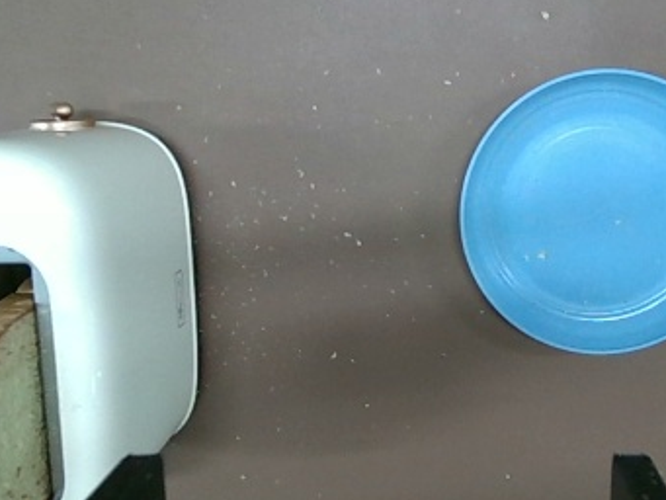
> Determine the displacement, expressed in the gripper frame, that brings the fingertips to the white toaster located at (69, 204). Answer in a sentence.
The fingertips will meet the white toaster located at (69, 204) after a gripper-frame move of 6.9 inches left, 1.3 inches up and 8.6 inches forward.
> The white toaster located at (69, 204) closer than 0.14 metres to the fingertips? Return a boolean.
false
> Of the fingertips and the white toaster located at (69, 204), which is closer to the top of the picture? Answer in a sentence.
The white toaster located at (69, 204) is nearer the top of the picture than the fingertips.
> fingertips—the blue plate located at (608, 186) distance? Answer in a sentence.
The gap from the gripper tips to the blue plate located at (608, 186) is around 15.5 inches.
